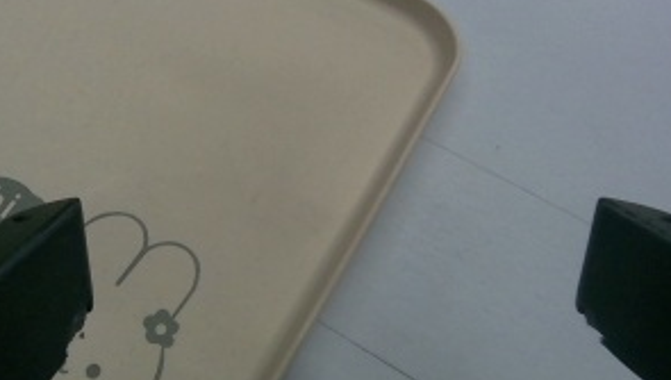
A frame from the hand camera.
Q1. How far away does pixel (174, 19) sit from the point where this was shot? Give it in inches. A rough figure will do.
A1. 9 inches.

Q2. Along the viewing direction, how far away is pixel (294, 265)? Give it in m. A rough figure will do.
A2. Roughly 0.18 meters from the viewpoint.

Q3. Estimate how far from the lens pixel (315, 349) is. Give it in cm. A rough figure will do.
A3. Maybe 17 centimeters.

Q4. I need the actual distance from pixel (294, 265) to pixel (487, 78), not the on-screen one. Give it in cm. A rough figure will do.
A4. roughly 13 centimeters

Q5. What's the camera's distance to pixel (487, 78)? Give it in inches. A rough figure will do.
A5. Its depth is about 9 inches.

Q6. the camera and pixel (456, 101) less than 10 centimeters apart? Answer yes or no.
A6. no

